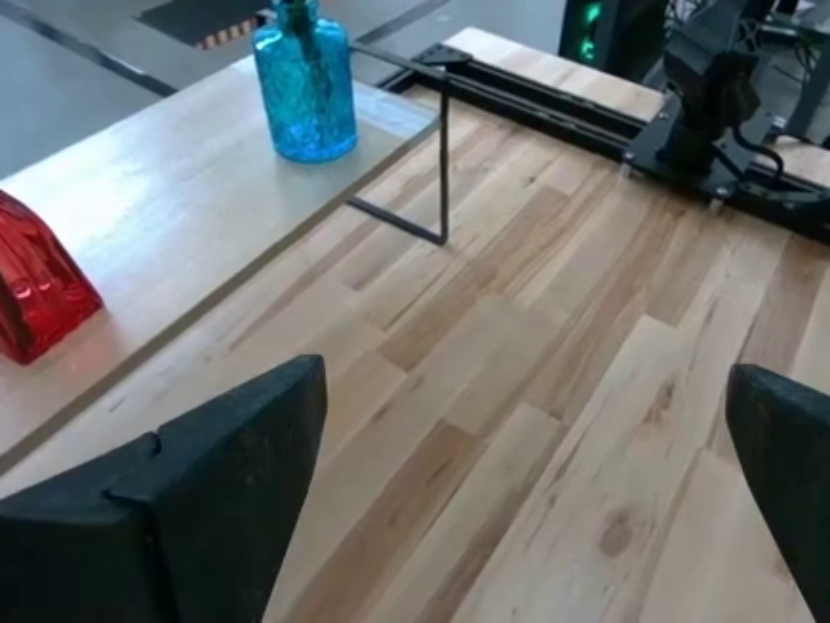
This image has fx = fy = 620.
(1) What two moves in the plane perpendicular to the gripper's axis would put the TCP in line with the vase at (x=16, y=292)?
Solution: 24.4 centimetres left, 5.3 centimetres down.
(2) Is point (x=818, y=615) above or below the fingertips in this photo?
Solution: Below.
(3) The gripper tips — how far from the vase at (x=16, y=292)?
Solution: 31.3 centimetres.
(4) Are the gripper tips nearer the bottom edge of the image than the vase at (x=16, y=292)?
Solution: Yes.
